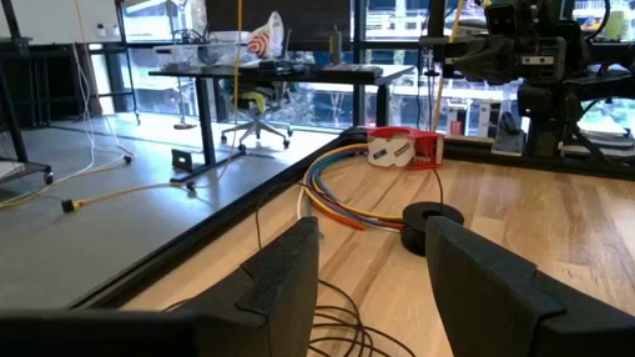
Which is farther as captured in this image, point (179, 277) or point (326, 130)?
point (326, 130)

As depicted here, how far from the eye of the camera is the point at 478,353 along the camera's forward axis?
0.074 meters

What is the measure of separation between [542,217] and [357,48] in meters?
3.171

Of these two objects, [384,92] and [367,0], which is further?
[367,0]

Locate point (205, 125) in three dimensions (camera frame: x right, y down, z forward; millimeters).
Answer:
(-843, -400, 3045)

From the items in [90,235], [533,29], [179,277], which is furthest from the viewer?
[90,235]

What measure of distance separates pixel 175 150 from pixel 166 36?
1.515 metres

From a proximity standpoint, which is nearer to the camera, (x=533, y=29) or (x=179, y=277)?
(x=179, y=277)

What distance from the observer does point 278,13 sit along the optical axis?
3.475 meters

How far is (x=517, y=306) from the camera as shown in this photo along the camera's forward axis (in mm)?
60

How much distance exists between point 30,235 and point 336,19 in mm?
2634

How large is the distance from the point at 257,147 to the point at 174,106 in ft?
4.615

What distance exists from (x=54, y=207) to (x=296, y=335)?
2.943 m

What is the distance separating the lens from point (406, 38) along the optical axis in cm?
328.6

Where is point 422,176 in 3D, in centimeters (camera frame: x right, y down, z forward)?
(17.4, -0.3, 66.8)

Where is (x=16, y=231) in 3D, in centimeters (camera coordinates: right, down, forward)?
(-164.5, 28.9, 223.7)

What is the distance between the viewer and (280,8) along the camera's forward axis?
346.0 cm

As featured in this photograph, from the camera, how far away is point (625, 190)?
58.9cm

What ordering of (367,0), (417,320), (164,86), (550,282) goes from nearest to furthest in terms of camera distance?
(550,282) → (417,320) → (367,0) → (164,86)

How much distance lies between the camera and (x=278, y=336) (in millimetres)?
64

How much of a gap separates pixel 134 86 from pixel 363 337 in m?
4.808

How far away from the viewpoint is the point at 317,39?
135.88 inches

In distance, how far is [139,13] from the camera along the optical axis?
4.093m
